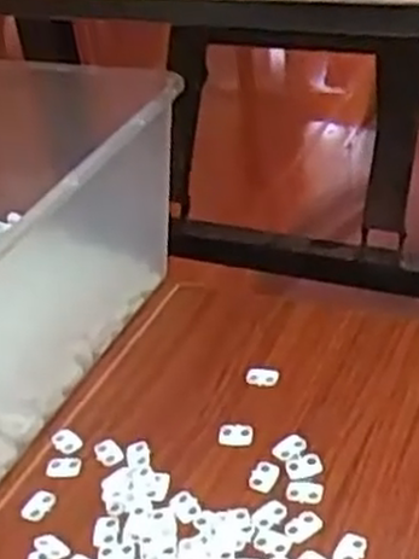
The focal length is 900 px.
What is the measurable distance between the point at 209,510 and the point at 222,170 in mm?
1426

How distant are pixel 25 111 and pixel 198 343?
8.93 inches

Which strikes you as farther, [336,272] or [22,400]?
[336,272]

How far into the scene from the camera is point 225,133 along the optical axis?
179.3cm

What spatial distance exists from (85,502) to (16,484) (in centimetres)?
4.4

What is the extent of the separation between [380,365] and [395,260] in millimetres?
161

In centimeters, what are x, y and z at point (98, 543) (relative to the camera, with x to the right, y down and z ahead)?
(-5.6, 13.4, 46.1)

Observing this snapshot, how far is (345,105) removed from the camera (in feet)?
5.798

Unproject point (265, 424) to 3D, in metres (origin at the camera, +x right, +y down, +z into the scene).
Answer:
(0.032, 0.083, 0.515)

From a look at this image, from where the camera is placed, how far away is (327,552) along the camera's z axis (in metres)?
0.439

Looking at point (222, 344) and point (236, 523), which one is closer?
point (236, 523)

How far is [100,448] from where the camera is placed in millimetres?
515

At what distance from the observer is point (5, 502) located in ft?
1.617

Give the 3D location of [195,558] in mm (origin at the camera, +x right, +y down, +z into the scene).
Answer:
(-7, 136, 441)

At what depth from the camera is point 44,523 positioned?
478 millimetres

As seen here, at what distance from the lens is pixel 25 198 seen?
73.6cm

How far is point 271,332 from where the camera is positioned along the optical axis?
576 millimetres

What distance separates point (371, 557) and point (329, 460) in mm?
67

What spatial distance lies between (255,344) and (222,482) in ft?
0.360

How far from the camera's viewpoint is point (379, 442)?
49.7 centimetres

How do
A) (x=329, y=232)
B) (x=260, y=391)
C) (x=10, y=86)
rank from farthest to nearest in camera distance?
(x=329, y=232), (x=10, y=86), (x=260, y=391)

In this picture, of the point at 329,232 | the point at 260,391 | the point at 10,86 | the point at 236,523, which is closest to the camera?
the point at 236,523

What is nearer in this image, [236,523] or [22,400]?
[236,523]
